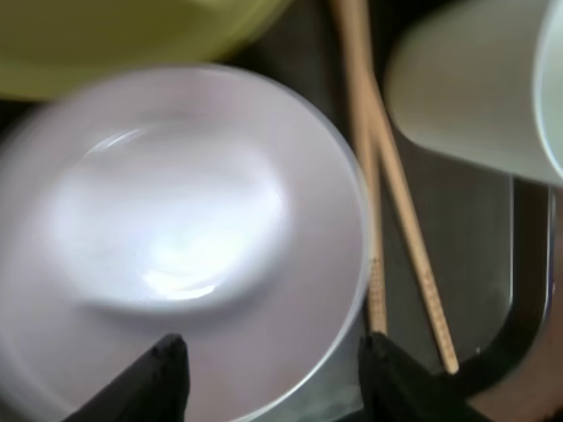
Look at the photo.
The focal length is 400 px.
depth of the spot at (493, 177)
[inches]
I'd say 8.7 in.
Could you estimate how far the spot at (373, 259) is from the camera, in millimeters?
It's roughly 192 mm from the lens.
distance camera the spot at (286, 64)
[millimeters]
It's 166 mm away.
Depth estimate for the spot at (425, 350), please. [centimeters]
Close to 22.9 cm.
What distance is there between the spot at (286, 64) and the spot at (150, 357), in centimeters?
Just about 12.8 cm.
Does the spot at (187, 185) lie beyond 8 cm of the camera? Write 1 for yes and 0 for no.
1
